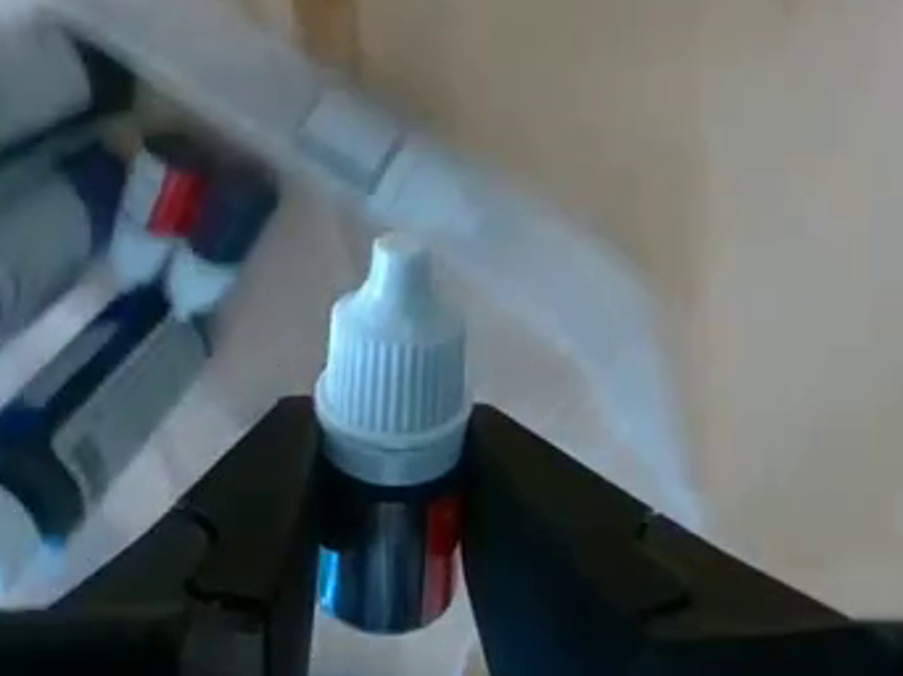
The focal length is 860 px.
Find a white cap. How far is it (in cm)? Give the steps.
Position in the image: (392, 400)
Opposite edges: (328, 359), (463, 359)
Size in pixels = 463 - 328 = 135 px
True size ≈ 1.4 cm
Depth = focal length * true size / size in pixels = 860 * 1.4 / 135 = 8.9 cm
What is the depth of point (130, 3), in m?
0.206
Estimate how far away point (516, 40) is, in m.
0.187
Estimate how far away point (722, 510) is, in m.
0.230
